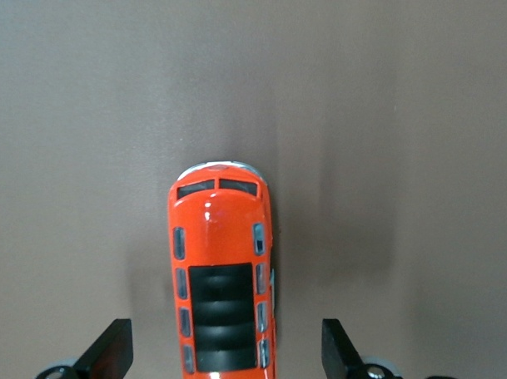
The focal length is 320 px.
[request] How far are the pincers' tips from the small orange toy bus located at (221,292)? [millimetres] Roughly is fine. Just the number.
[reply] 32
